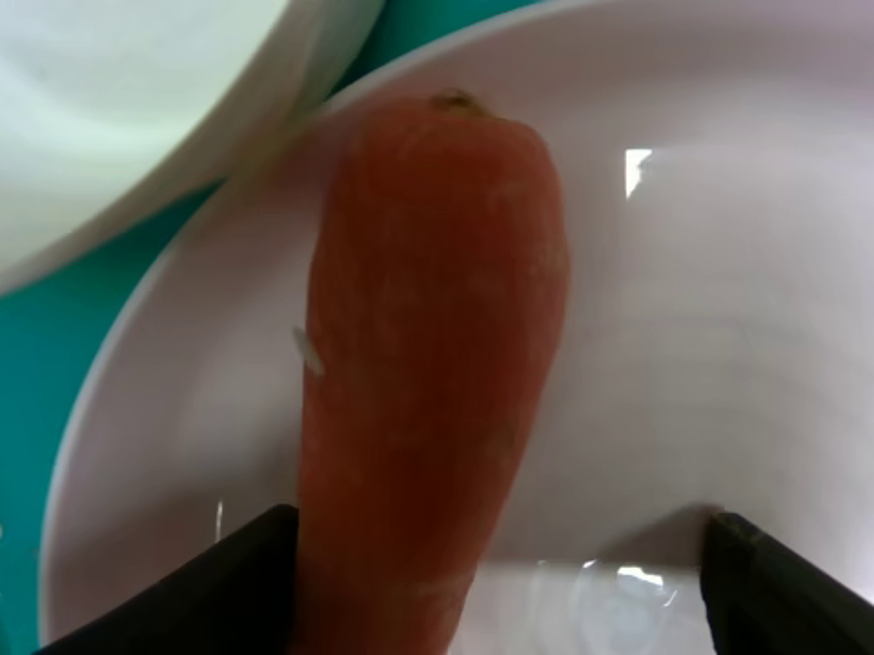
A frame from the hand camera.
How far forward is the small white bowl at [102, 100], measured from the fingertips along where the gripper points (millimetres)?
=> roughly 21mm
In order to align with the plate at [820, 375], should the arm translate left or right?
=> right
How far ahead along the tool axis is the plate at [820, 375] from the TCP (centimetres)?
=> roughly 0.9cm
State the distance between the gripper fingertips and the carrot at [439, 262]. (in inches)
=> roughly 2.0in
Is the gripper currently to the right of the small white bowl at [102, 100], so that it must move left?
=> yes
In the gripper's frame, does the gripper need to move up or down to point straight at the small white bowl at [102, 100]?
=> up
